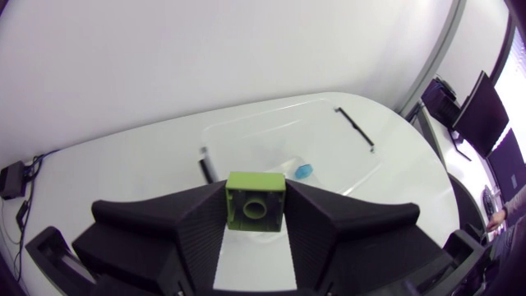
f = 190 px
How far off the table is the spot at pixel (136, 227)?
0.337 meters
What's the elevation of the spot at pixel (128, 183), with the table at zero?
0.000 meters
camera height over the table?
0.386 meters
